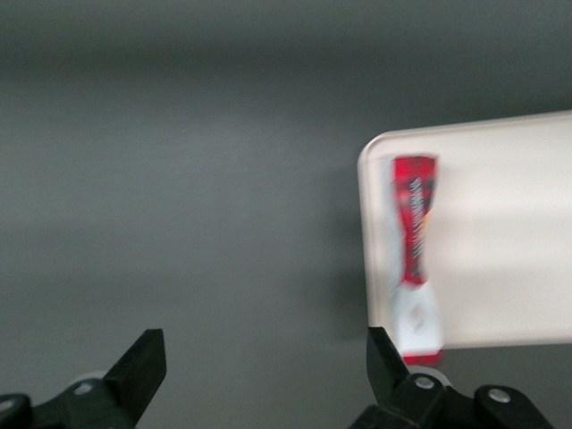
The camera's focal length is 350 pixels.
side-to-side offset of the box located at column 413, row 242 from fingertips
128 millimetres right.
How far does the TCP still need to travel forward to reach the level of the tray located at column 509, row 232?
252 millimetres.
Which side would I find the tray on relative to my fingers, left or right?
Right.
Where is the box vertically relative to where my hand is pointing, in the wrist camera image?
5 millimetres up.
Is the gripper going to be short of the box even after moving 400 millimetres in the direction it points? Write 1 for yes and 0 for no.
0
